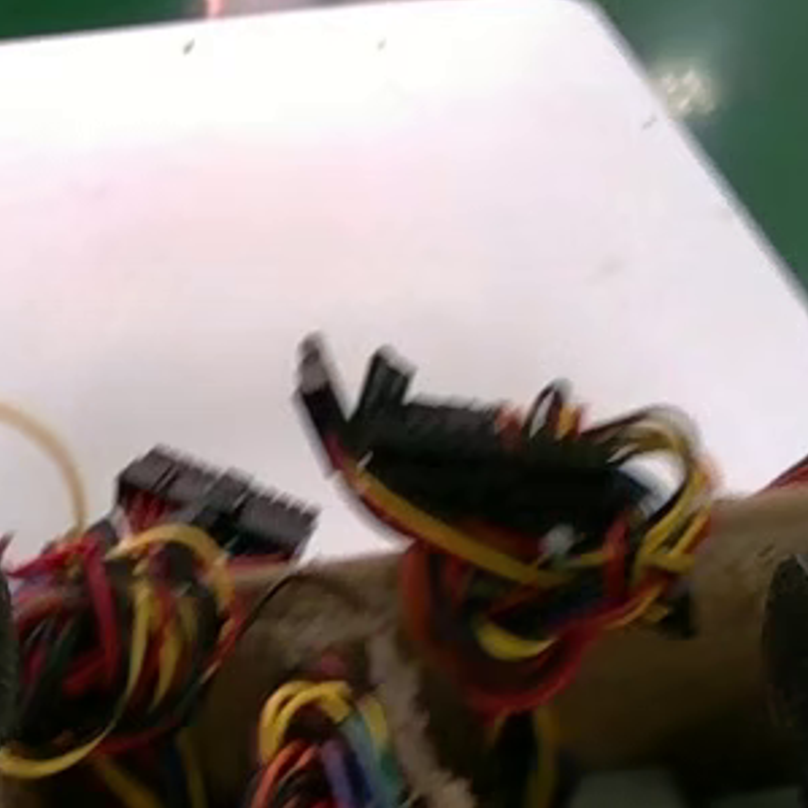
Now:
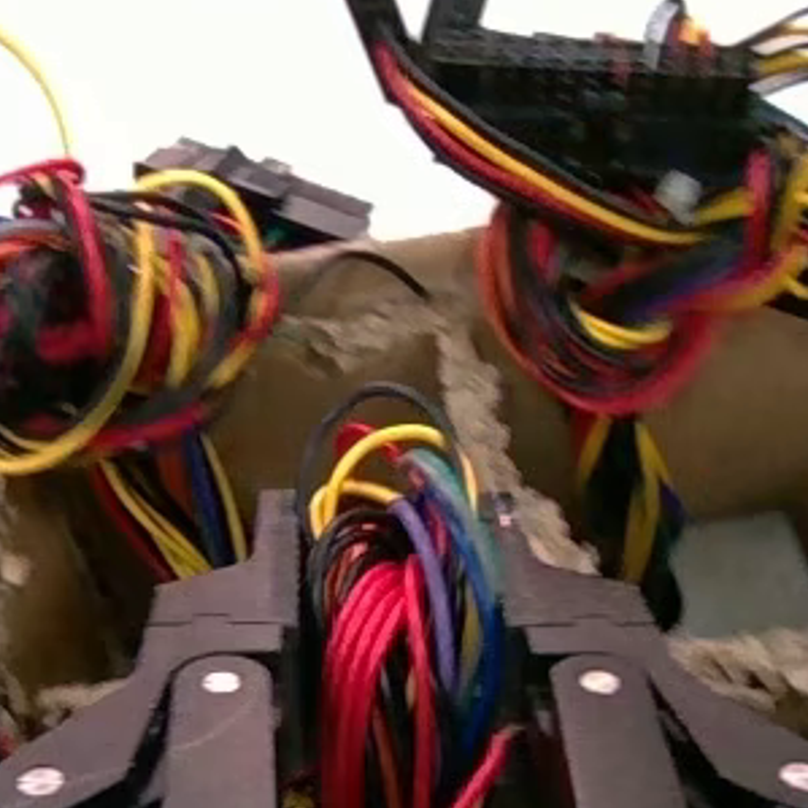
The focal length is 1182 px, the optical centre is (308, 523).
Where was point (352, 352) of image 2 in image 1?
[298, 650]
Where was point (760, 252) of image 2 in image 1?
[620, 593]
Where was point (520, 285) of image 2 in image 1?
[435, 606]
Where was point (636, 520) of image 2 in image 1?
[534, 786]
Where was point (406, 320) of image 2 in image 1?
[344, 624]
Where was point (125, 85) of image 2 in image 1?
[87, 329]
